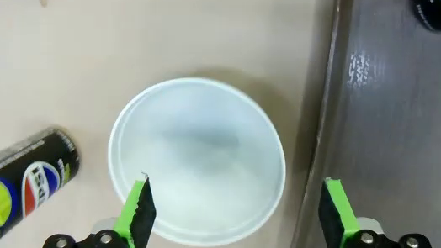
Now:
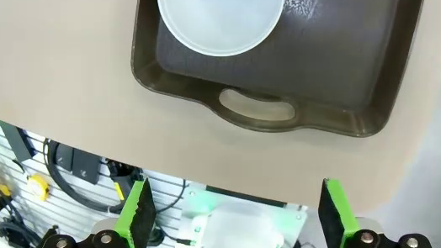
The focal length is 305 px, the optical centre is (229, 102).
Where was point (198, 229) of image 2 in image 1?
out of view
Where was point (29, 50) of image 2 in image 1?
hidden
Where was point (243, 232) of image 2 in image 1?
out of view
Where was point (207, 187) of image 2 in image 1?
out of view
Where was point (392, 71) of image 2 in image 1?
out of view
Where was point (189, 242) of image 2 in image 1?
out of view
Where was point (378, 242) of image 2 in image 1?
on the gripper
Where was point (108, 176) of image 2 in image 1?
out of view
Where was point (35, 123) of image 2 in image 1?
out of view
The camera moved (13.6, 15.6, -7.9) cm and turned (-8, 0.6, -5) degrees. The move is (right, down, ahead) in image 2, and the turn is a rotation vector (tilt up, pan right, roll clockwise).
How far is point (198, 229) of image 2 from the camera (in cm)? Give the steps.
Same point in image 1: out of view, so can't triangulate
Estimated depth ≈ 56.6 cm
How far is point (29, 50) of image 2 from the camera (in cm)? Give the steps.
Same point in image 1: hidden, so can't triangulate
Estimated depth ≈ 36.0 cm
